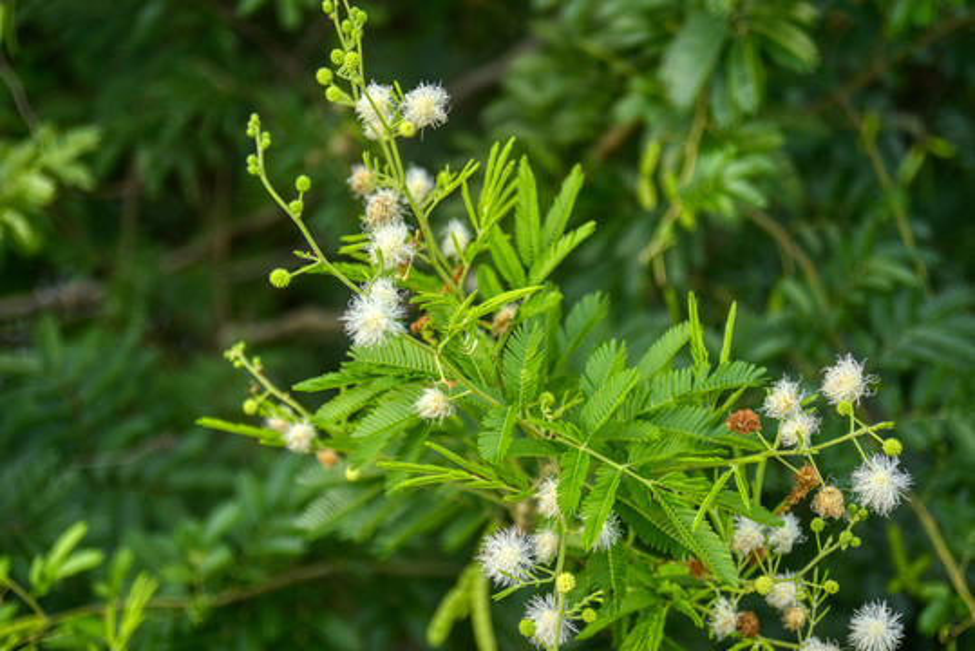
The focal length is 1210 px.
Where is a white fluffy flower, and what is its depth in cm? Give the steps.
Location: (373, 317)
Opposite edges: (351, 337), (395, 293)
Span in the image = sqrt((395 - 351)**2 + (337 - 293)**2) = 62 px
Real span ~ 1.7 cm
Distance from the camera = focal length * real span / span in the image = 1210 * 1.7 / 62 = 33.2 cm
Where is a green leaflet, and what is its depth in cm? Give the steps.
Location: (527, 216)
Opposite edges: (523, 156), (529, 268)
Span in the image = sqrt((529 - 523)**2 + (268 - 156)**2) = 112 px
Real span ~ 3.6 cm
Distance from the camera = focal length * real span / span in the image = 1210 * 3.6 / 112 = 38.9 cm
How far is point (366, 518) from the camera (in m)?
0.49
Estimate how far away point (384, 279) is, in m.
0.35
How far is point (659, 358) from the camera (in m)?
0.37
